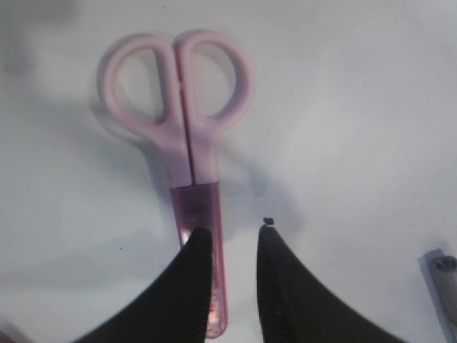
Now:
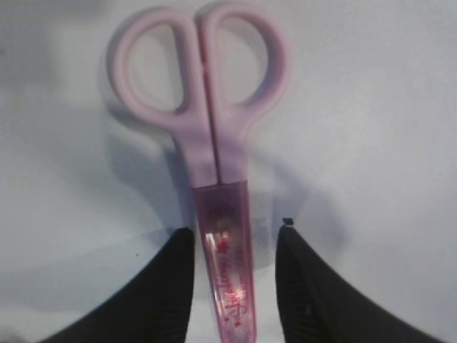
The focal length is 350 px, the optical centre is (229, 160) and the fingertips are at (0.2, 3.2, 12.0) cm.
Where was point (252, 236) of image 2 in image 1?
[222, 228]
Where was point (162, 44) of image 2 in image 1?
[145, 64]
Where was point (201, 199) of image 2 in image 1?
[177, 198]
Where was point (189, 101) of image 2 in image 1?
[168, 113]
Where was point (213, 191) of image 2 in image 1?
[188, 191]
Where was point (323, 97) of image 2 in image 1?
[283, 109]
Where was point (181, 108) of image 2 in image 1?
[161, 119]
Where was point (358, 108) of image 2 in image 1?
[315, 117]
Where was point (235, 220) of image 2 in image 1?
[208, 215]
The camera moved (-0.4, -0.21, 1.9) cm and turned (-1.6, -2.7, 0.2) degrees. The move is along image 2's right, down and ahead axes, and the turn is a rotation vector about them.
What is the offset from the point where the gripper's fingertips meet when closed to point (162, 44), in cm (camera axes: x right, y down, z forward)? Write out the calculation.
Match in image 1: (145, 64)
Lens distortion: small
Without the rotation = (145, 64) rotated by (1.6, 2.7, -0.2) degrees = (161, 55)
Parallax in y = 55 - 44 = 11 px
Pixels from centre = 55 - 160 = -105 px
Depth = (focal length * move down - pixels from centre * move ahead) / parallax = (350 * (-0.21) - (-105) * 1.9) / 11 = (-73.5 - (-199.5)) / 11 = 126 / 11 = 11.5 cm
Right of the camera = (x - centre x) * depth / focal length = (162 - 229) * 11.5 / 350 = -2.2 cm
Down from the camera = (y - centre y) * depth / focal length = (44 - 160) * 11.5 / 350 = -3.8 cm
Offset = (right, down, depth) - fingertips = (-2.2, -3.8, 11.5) - (0.2, 3.2, 12.0) = (-2.4, -7.0, -0.5) cm
Would closing now pinch that exact spot? no
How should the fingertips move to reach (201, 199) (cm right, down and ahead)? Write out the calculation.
Match in image 1: (177, 198)
Lens distortion: small
Without the rotation = (177, 198) rotated by (1.6, 2.7, -0.2) degrees = (194, 188)
Parallax in y = 188 - 199 = -11 px
Pixels from centre = 188 - 160 = 28 px
Depth = (focal length * move down - pixels from centre * move ahead) / parallax = (350 * (-0.21) - 28 * 1.9) / (-11) = (-73.5 - 53.2) / (-11) = -126.7 / (-11) = 11.5 cm
Right of the camera = (x - centre x) * depth / focal length = (201 - 229) * 11.5 / 350 = -0.9 cm
Down from the camera = (y - centre y) * depth / focal length = (199 - 160) * 11.5 / 350 = 1.3 cm
Offset = (right, down, depth) - fingertips = (-0.9, 1.3, 11.5) - (0.2, 3.2, 12.0) = (-1.1, -1.9, -0.5) cm
Would closing now pinch that exact spot? no
